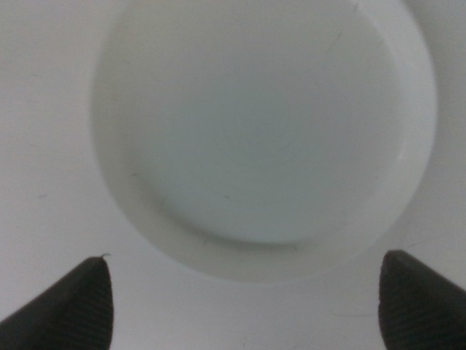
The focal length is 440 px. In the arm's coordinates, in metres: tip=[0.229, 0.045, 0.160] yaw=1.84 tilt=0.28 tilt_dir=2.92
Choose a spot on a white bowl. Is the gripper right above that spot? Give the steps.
White bowl: at (265, 136)
Spot straight below the gripper: (207, 202)
Gap right in the image ~ 0.035 m
Gap up in the image ~ 0.036 m
Image right, in the arm's axes = (cos(yaw), sin(yaw)) = (cos(1.84), sin(1.84)) = (-0.266, 0.964)
Image up, in the arm's axes = (-sin(yaw), cos(yaw)) = (-0.964, -0.266)
Move = gap right * image right + gap up * image up = 0.035 * (-0.266, 0.964) + 0.036 * (-0.964, -0.266) = (-0.044, 0.024) m
Target = tip + move = (0.229, 0.045) + (-0.044, 0.024) = (0.185, 0.069) m
Length of the move = sqrt((-0.044)**2 + 0.024**2) = 0.050 m
Lined up (within 0.02 m)? 0.050 >= 0.02, so no
